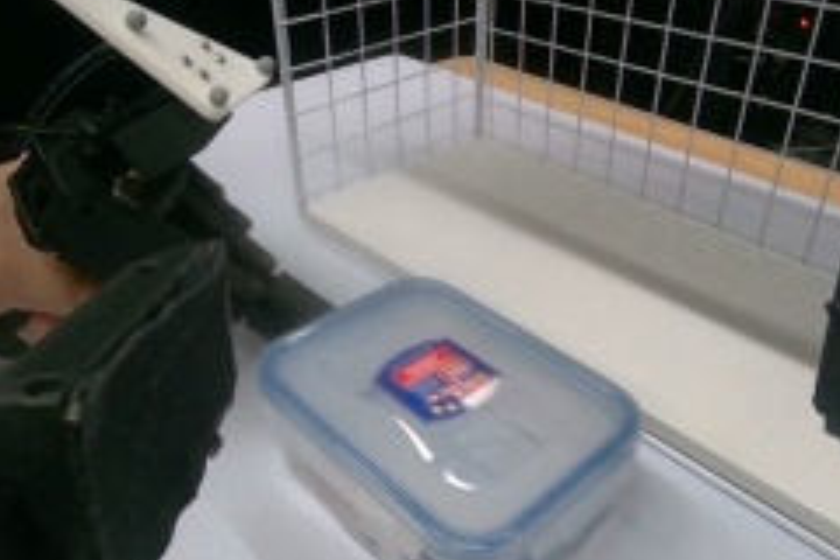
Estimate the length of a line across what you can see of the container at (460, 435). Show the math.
Real size ~ 12.2 cm
Edges: (328, 316), (575, 544)
Size in the image = sqrt((575 - 328)**2 + (544 - 316)**2) = 336 px
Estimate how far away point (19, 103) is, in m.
0.684
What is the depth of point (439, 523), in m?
0.217
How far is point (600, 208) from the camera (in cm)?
45.4
